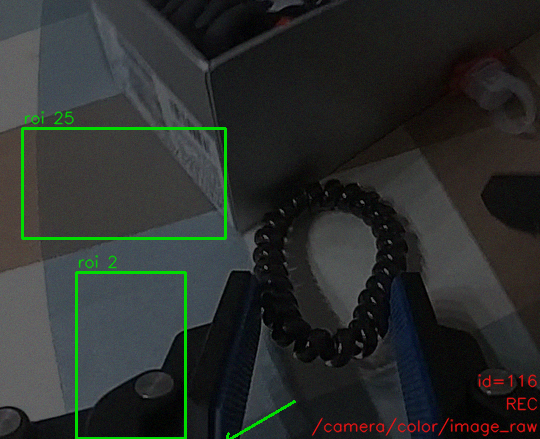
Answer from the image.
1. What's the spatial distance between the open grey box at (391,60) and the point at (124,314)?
105 millimeters
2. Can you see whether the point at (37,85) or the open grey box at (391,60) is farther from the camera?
the point at (37,85)
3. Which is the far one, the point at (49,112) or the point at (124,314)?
the point at (49,112)
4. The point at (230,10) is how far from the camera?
140 millimeters
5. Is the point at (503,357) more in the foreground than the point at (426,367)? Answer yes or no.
no
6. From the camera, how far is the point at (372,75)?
139 millimeters
